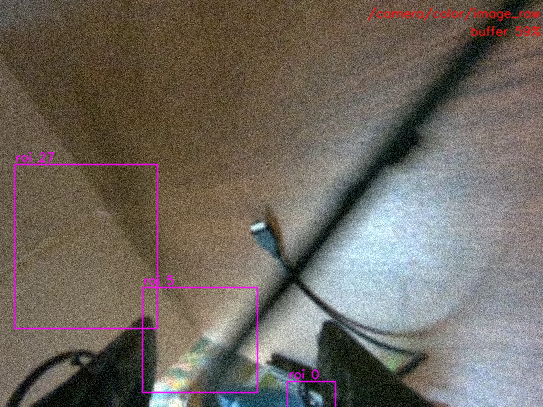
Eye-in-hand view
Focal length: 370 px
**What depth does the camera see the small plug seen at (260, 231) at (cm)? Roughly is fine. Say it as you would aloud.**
forty centimetres

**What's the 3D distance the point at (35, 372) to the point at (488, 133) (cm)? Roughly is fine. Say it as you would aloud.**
eighty-four centimetres

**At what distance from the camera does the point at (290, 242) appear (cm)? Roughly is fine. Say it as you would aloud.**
thirty-eight centimetres

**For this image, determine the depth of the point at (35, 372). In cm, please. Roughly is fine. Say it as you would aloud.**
sixty-eight centimetres

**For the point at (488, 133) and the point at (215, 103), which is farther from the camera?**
the point at (215, 103)

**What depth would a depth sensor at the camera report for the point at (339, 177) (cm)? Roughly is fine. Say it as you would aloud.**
twenty-eight centimetres

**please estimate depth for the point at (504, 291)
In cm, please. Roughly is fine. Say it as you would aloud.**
twenty-four centimetres

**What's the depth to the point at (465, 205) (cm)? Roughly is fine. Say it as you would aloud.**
twenty-three centimetres

